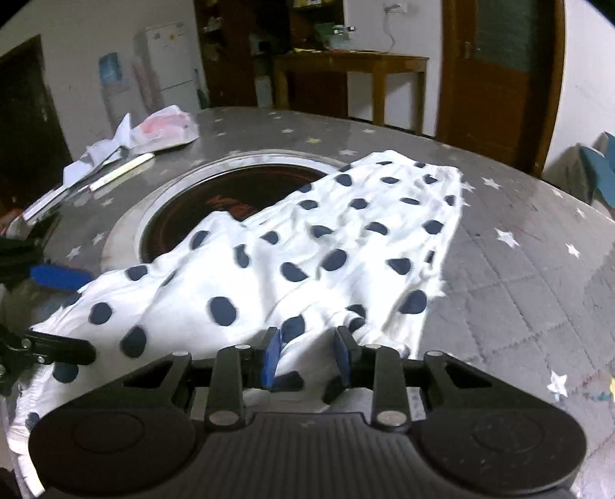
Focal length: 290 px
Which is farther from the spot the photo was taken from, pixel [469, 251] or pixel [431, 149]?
pixel [431, 149]

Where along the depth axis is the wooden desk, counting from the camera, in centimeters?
124.7

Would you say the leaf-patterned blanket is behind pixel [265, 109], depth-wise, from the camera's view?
not found

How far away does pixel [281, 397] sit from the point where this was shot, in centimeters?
13.1

